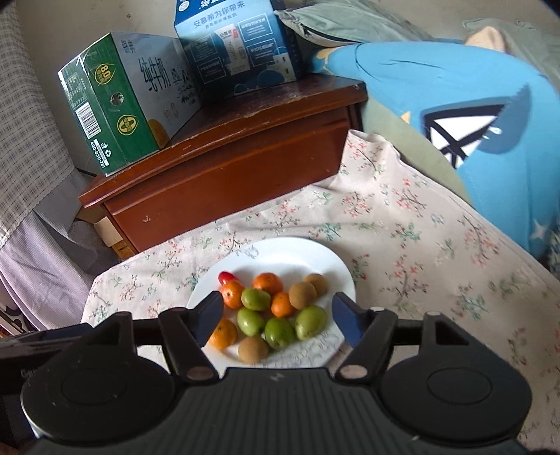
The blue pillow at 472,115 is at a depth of 15 cm.
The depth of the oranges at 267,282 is 29 cm.
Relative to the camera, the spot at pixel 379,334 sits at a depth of 7 cm.
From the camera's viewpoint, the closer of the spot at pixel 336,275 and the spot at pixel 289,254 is the spot at pixel 336,275.
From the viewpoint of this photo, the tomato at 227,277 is 32 cm away.
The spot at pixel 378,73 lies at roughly 27 cm from the camera.
